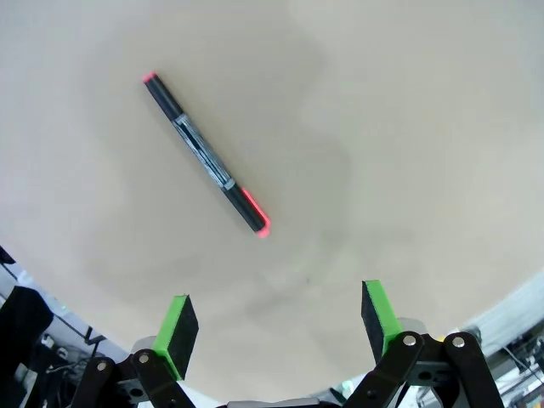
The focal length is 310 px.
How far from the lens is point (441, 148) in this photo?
208mm

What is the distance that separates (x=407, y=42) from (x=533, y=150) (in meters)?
0.172

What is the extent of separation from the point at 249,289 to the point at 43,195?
19.7cm

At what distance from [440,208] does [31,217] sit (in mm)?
356

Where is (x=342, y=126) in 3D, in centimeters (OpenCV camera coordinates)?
(4.6, -5.7, 19.6)

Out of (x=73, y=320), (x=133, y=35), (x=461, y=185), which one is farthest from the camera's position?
(x=73, y=320)

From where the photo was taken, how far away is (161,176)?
0.675 feet

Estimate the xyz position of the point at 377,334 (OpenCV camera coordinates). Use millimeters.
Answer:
(44, 51, 117)

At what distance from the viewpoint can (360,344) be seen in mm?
334

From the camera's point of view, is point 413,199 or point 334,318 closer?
point 413,199

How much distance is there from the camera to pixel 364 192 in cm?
22.4

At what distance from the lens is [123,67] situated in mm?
163

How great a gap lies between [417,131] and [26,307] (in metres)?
1.410

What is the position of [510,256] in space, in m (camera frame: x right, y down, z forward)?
(0.277, 0.051, 0.282)

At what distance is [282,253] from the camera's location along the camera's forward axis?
9.81 inches

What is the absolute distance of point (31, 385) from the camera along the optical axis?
764mm

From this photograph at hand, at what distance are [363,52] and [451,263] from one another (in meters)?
0.224

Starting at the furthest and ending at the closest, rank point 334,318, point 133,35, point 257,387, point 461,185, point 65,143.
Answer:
point 257,387 → point 334,318 → point 461,185 → point 65,143 → point 133,35

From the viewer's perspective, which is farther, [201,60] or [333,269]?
[333,269]

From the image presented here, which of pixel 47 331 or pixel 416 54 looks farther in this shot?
pixel 47 331

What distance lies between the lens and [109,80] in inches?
6.54

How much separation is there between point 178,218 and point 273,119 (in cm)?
10.2

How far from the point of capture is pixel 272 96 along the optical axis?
0.600 feet
